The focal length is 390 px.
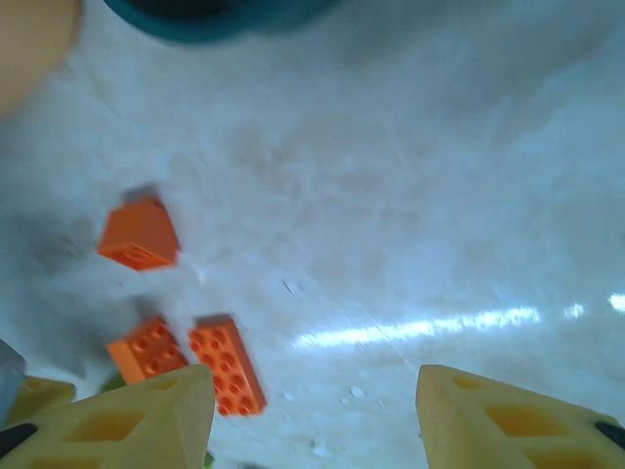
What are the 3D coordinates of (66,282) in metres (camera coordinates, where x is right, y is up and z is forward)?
(-0.185, -0.033, 0.286)

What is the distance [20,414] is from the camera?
0.261m

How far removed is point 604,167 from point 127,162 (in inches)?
9.42

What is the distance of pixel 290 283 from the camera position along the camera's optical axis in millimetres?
215

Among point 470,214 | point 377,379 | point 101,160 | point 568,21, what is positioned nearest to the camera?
point 568,21

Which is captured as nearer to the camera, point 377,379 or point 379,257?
point 379,257

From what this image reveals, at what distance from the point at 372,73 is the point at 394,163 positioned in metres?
0.040

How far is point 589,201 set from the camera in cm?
15.2

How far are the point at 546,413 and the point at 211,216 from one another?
7.36 inches

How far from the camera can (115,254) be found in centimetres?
22.4

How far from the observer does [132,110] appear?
0.216 metres

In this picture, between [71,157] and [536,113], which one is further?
[71,157]

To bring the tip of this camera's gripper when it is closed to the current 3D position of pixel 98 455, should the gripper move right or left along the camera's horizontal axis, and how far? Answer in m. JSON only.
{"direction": "left", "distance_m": 0.033}

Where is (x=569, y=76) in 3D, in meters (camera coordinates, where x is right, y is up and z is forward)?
(0.096, 0.061, 0.142)

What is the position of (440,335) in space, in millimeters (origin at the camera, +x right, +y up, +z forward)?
(65, -49, 193)

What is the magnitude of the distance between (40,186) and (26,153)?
0.023 m

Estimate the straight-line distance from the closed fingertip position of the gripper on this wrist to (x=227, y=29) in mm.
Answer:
104

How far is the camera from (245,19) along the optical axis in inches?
4.39

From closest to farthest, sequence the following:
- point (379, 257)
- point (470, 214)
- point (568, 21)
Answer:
1. point (568, 21)
2. point (470, 214)
3. point (379, 257)

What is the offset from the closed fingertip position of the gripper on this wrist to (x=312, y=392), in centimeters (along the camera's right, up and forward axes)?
(0.0, -5.8, 14.1)

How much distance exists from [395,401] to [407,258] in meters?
0.086

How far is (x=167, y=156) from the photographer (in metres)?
0.218

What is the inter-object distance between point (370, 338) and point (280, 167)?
0.336ft

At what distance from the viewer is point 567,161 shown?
15.1cm

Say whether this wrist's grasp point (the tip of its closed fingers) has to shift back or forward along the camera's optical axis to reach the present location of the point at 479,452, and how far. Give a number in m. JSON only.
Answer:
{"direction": "back", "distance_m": 0.032}

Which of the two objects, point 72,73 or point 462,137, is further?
point 72,73

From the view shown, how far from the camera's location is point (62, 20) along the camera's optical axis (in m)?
0.196
